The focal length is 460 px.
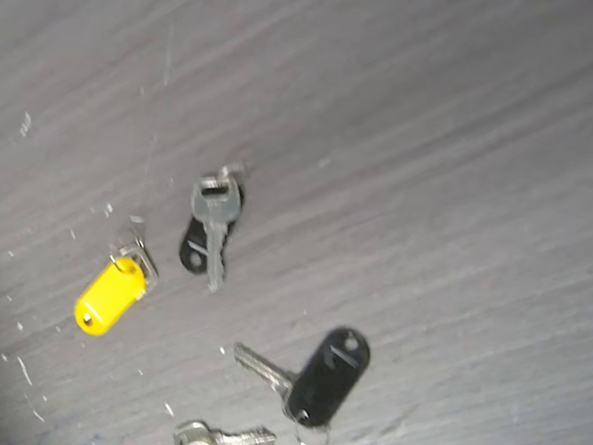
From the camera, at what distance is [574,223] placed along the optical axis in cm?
22.4

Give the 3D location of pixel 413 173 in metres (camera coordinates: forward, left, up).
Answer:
(0.232, -0.050, 0.019)

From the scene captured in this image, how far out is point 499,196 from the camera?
22.7 cm

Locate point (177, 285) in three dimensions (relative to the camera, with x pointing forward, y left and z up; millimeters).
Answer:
(236, 65, -31)

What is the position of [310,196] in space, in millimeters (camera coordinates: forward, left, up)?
(235, -4, 11)

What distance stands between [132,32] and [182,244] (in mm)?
113

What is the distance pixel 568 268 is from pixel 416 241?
6.0 cm

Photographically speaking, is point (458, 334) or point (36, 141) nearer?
point (458, 334)

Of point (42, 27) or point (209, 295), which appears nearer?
point (209, 295)

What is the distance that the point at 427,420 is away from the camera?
0.220 meters

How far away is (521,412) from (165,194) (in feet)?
0.633

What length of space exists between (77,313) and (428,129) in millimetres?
199

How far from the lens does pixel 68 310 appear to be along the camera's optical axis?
9.47 inches

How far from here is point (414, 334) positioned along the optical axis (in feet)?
0.735

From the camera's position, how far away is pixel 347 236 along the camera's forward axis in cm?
23.1

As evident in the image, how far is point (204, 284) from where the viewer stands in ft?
0.770

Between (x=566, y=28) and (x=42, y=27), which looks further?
(x=42, y=27)

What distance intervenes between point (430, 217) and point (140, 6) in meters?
0.183

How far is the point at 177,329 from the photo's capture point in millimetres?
234

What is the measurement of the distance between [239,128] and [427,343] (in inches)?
5.23

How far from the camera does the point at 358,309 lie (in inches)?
8.94
